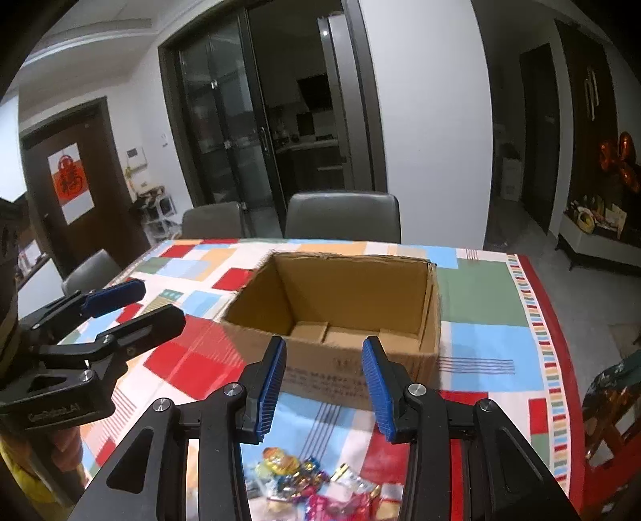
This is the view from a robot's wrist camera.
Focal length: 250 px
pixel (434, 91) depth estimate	86.8 centimeters
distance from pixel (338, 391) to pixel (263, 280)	18.3 centimeters
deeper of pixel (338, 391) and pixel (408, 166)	Pixel (408, 166)
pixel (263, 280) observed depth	34.6 centimeters
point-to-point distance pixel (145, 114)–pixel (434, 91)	222.0 centimeters
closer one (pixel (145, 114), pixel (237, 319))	Pixel (237, 319)
